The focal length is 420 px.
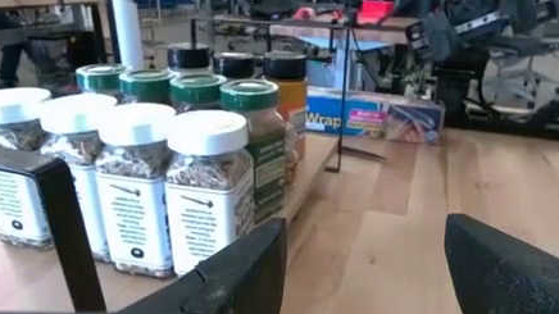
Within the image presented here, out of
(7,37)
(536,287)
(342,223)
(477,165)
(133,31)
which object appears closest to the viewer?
(536,287)

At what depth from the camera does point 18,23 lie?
371.3cm

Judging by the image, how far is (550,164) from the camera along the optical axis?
0.547 m

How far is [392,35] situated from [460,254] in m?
2.036

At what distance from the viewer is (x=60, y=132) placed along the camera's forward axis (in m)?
0.261

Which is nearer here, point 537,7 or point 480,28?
point 537,7

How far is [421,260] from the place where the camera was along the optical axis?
0.362 m

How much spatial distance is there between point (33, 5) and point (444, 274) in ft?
12.939

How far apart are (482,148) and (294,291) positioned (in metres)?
0.426

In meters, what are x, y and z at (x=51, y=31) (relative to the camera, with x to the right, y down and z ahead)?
(-1.870, -1.041, 3.648)

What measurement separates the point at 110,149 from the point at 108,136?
0.013 m

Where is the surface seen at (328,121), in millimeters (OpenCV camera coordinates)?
(80, -57, 660)

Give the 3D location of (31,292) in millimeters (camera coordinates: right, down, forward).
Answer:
(-152, 84, 271)

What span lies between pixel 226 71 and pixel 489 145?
0.422 meters

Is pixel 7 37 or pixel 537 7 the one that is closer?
pixel 537 7

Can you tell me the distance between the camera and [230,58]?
17.58 inches

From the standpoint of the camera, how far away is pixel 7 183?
290 millimetres

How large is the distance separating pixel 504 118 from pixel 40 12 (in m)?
4.132

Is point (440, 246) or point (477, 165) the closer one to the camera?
point (440, 246)

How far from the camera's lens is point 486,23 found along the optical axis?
499 mm

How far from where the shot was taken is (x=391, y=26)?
2.047m

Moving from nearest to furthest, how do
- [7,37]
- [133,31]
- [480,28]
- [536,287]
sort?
[536,287] < [480,28] < [133,31] < [7,37]

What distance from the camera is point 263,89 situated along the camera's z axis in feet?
1.035
